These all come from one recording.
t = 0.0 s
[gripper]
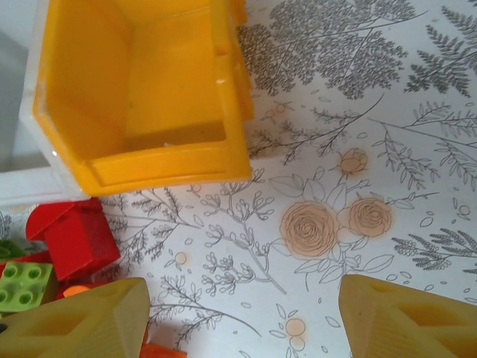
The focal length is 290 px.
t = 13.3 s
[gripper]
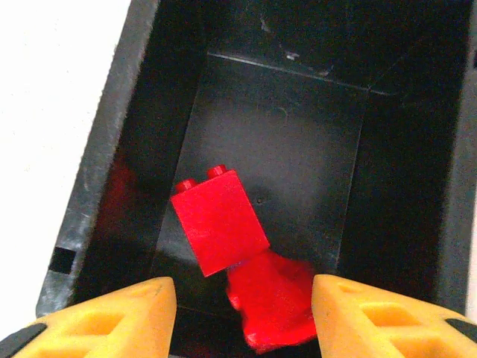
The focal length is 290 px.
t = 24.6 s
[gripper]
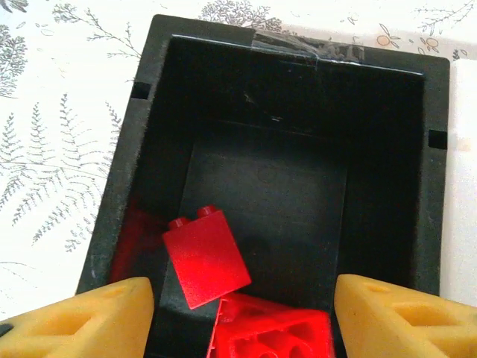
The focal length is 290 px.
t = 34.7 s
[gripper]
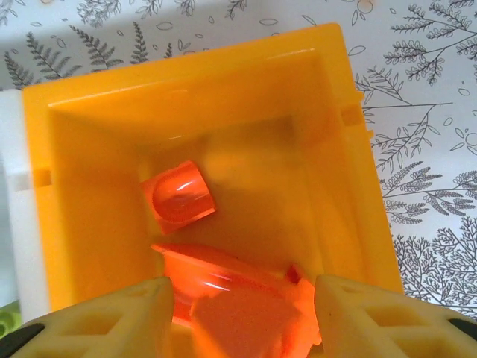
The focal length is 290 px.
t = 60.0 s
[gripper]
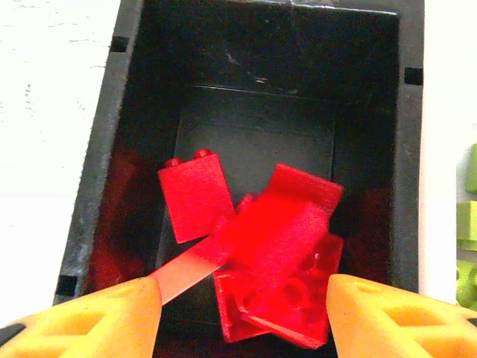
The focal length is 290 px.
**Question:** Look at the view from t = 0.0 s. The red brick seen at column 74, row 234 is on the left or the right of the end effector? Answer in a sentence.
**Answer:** With the gripper as reference, the red brick seen at column 74, row 234 sits to the left.

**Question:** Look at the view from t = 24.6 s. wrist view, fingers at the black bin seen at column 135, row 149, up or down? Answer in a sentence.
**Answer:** Per the wrist feed, pointing the jaws at the black bin seen at column 135, row 149 needs a move up.

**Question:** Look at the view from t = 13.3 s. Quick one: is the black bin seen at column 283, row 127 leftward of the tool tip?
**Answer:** no

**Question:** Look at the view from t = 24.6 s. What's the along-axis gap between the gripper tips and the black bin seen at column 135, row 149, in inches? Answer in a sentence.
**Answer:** Ignoring sideways offset, the black bin seen at column 135, row 149 is ahead of the fingertips along the approach axis by 1.2 in.

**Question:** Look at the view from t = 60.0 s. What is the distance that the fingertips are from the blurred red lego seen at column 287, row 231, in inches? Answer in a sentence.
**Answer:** The Euclidean distance from the gripper fingertips to the blurred red lego seen at column 287, row 231 is 1.6 in.

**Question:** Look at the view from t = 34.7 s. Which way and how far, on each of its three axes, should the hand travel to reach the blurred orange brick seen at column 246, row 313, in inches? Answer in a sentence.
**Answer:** The gripper-frame move from the fingertips to the blurred orange brick seen at column 246, row 313 is 0.0 in to the right, 1.0 in down and 0.5 in forward.

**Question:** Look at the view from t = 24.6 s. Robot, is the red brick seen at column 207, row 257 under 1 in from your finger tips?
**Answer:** no

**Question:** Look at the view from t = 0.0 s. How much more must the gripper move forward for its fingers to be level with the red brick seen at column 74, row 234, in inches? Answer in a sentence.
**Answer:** Along the tool axis, the red brick seen at column 74, row 234 sits beyond the tool tip by 4.1 in.

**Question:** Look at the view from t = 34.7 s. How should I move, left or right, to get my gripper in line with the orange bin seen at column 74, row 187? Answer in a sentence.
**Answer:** Compared with the jaws, the orange bin seen at column 74, row 187 is off to the left.

